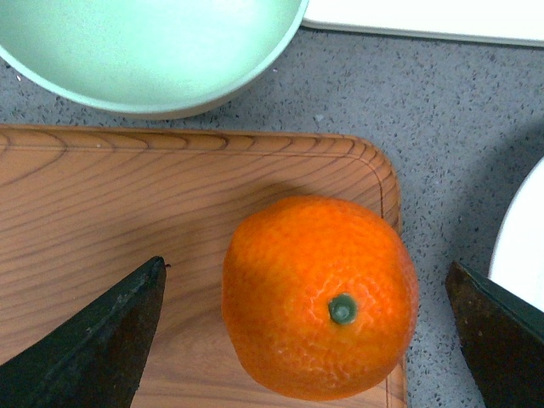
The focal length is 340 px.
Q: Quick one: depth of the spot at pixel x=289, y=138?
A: about 0.175 metres
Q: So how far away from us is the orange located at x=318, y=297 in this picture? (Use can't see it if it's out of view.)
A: about 0.098 metres
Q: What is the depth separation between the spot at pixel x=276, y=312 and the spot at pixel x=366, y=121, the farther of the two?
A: about 0.095 metres
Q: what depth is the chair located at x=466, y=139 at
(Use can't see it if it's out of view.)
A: can't see it
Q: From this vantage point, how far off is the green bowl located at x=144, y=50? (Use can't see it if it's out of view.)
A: about 0.172 metres
